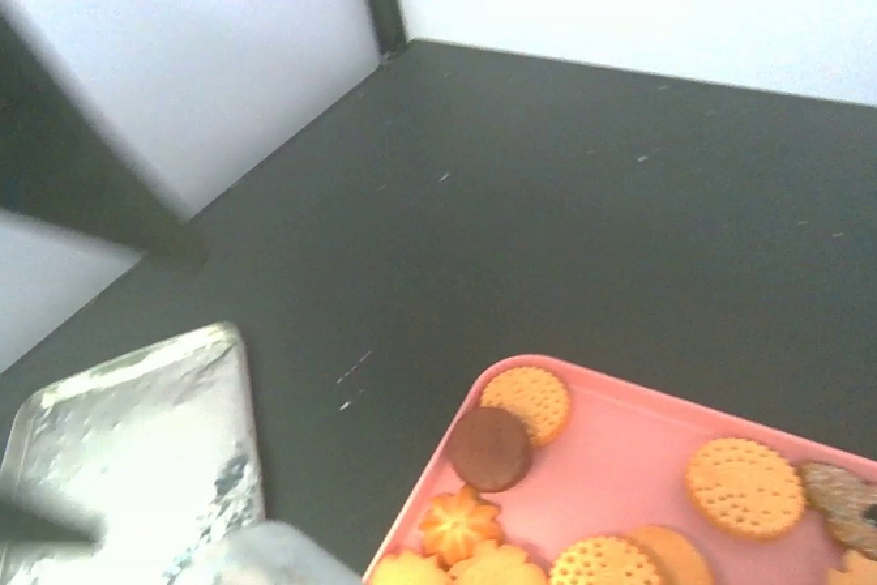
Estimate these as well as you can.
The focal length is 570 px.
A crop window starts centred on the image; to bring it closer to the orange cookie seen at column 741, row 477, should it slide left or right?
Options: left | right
right
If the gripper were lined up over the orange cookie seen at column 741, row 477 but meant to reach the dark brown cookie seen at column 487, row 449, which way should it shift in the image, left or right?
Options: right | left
left
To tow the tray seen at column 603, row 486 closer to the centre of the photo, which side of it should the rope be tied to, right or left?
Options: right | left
left
